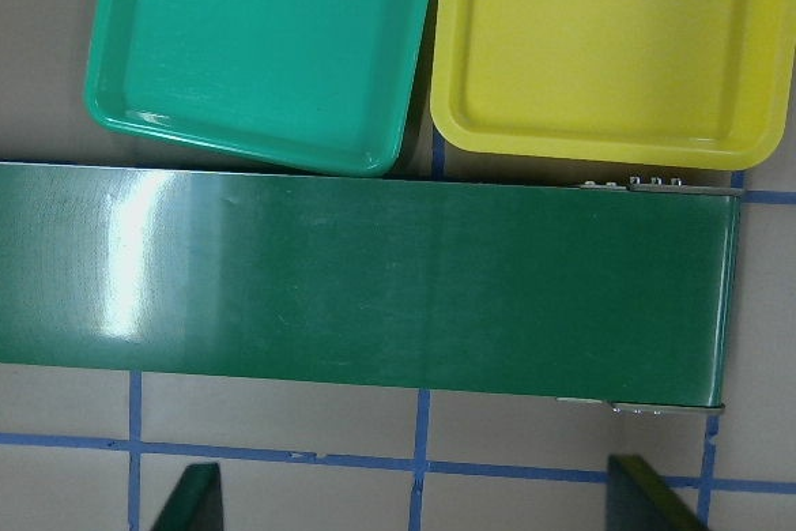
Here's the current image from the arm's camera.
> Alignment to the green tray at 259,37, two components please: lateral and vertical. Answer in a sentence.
Move 97mm to the left and 185mm up to align with the green tray at 259,37.
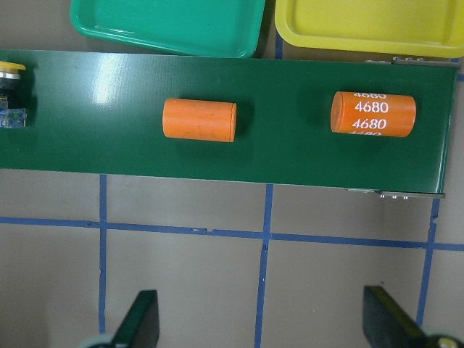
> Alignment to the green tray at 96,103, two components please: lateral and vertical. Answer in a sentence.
Move 182mm to the left and 116mm up to align with the green tray at 96,103.
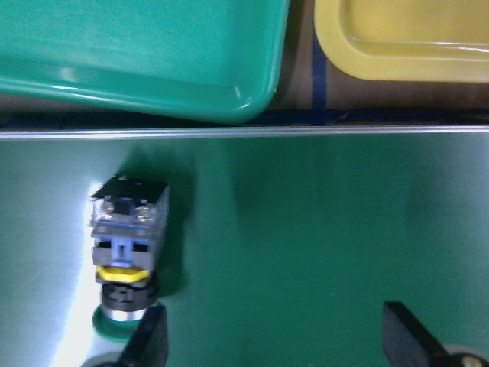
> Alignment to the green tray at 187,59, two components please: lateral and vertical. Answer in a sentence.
Move 50mm to the left and 130mm up to align with the green tray at 187,59.
